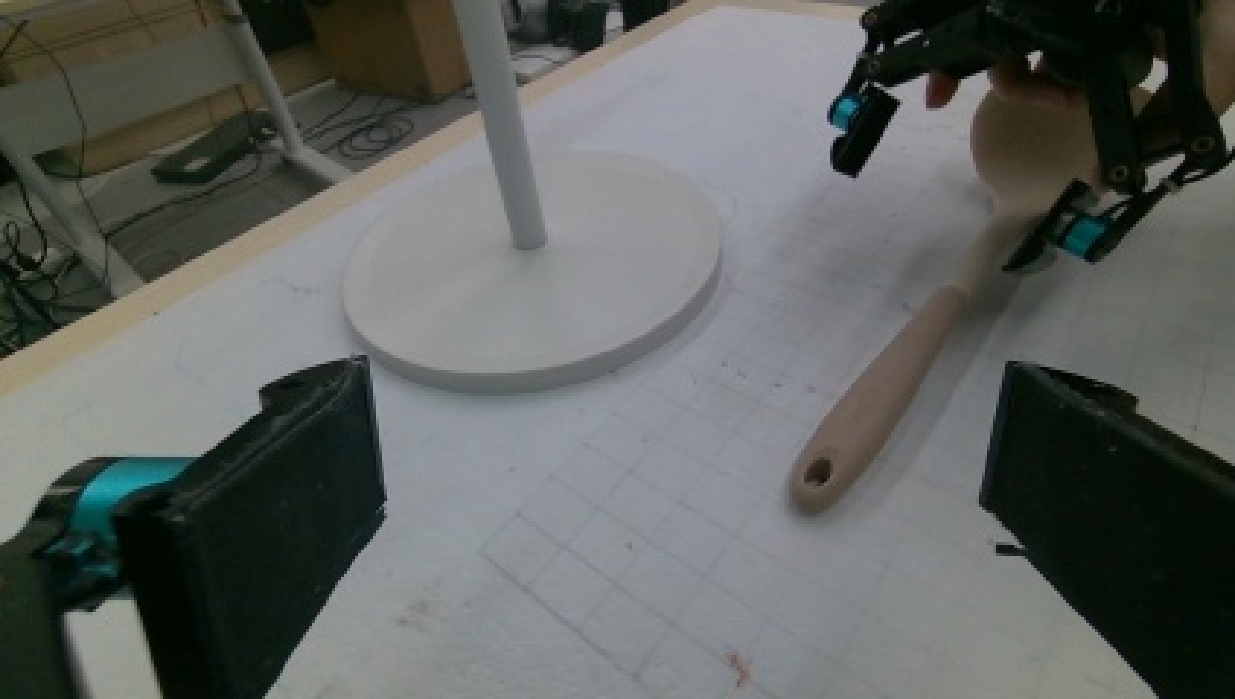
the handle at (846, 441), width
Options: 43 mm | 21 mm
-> 21 mm
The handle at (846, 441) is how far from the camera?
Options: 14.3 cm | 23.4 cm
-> 23.4 cm
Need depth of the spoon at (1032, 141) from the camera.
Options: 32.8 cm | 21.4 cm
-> 32.8 cm
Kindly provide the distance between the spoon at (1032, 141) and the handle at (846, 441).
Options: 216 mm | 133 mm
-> 216 mm
